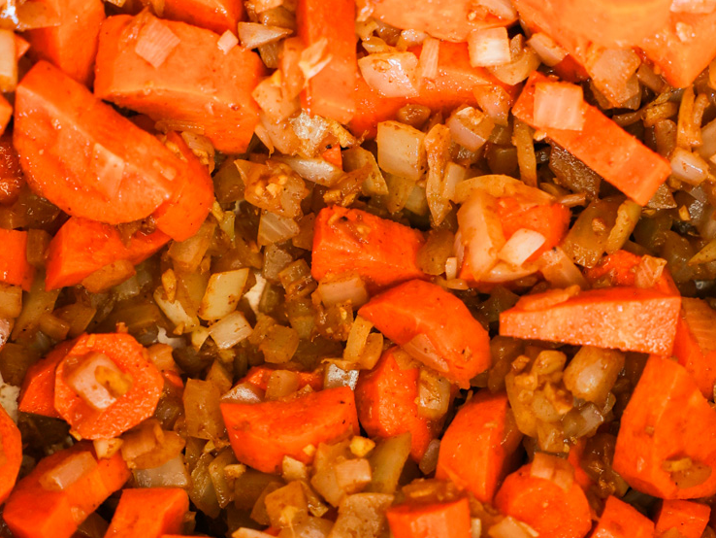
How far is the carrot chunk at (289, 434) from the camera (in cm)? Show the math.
Endpoints: (229, 439), (358, 423)
True size ≈ 2.7 cm
Apparent size = √((358 - 229)² + (439 - 423)²) = 130 px
Focal length ≈ 1900 px
Distance = focal length × true size / apparent size = 1900 × 2.7 / 130 = 39.5 cm
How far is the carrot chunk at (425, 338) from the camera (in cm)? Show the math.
Endpoints: (382, 291), (484, 370)
True size ≈ 2.7 cm
Apparent size = √((484 - 382)² + (370 - 291)²) = 129 px
Distance = focal length × true size / apparent size = 1900 × 2.7 / 129 = 39.8 cm
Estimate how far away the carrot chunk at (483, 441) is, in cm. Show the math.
Endpoints: (505, 394), (457, 485)
True size ≈ 2.1 cm
Apparent size = √((505 - 457)² + (485 - 394)²) = 103 px
Distance = focal length × true size / apparent size = 1900 × 2.1 / 103 = 38.7 cm
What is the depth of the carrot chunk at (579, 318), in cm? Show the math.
Endpoints: (501, 313), (675, 336)
True size ≈ 3.6 cm
Apparent size = √((675 - 501)² + (336 - 313)²) = 176 px
Distance = focal length × true size / apparent size = 1900 × 3.6 / 176 = 38.9 cm
